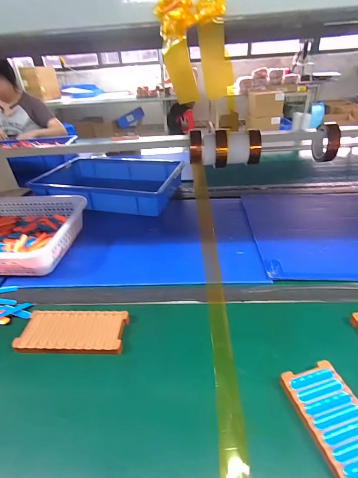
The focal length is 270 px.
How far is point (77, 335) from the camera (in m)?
0.445
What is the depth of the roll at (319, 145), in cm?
74.7
